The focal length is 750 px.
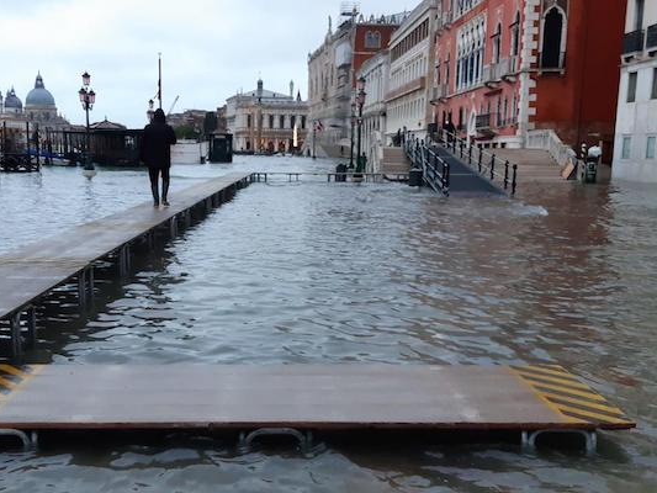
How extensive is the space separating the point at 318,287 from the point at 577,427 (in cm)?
534

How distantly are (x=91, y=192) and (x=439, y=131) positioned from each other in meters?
26.5

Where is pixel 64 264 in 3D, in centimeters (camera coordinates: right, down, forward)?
(-312, 21, 880)

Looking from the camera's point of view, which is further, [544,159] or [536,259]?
[544,159]

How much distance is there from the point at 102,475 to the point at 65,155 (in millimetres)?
61085

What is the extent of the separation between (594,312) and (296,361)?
395cm

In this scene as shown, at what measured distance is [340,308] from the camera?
8.80m

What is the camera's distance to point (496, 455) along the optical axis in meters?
4.90

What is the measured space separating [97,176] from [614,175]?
89.0 ft

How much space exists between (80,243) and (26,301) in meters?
3.96

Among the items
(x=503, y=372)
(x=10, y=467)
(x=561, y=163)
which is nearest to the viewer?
(x=10, y=467)

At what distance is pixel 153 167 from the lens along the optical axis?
15707 millimetres

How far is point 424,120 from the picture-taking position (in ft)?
210

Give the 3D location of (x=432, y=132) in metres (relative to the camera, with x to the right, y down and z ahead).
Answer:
(6.42, -7.09, 47.27)

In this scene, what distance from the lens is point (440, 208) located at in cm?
2122

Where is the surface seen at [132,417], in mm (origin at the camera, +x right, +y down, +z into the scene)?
(-1280, 1115, 4870)

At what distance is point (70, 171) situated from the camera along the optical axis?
50.0 meters

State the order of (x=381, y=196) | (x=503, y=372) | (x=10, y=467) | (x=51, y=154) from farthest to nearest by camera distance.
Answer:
1. (x=51, y=154)
2. (x=381, y=196)
3. (x=503, y=372)
4. (x=10, y=467)

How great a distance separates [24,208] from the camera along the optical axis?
2110 centimetres

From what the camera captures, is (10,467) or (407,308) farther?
(407,308)

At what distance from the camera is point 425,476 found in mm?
4581

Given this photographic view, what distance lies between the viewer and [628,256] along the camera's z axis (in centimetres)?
1282

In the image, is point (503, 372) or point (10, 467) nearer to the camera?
point (10, 467)
